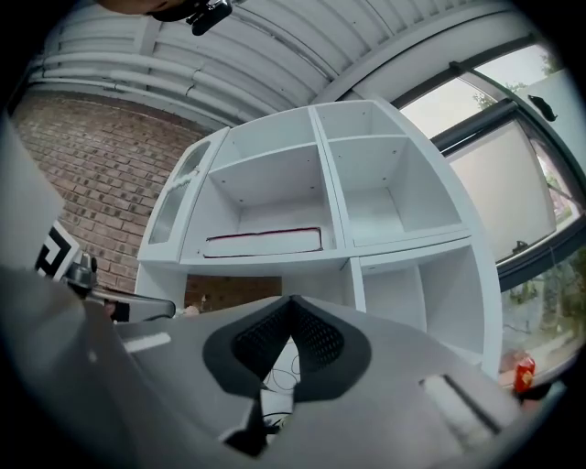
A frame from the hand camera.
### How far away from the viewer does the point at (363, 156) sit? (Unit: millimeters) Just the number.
387

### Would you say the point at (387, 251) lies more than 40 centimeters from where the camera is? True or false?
false

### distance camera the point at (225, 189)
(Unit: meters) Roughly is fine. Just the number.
0.52

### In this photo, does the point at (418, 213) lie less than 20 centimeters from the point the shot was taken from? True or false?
false

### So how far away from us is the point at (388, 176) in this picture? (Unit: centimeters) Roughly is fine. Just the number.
45

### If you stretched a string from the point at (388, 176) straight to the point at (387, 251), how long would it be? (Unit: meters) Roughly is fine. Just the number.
0.41

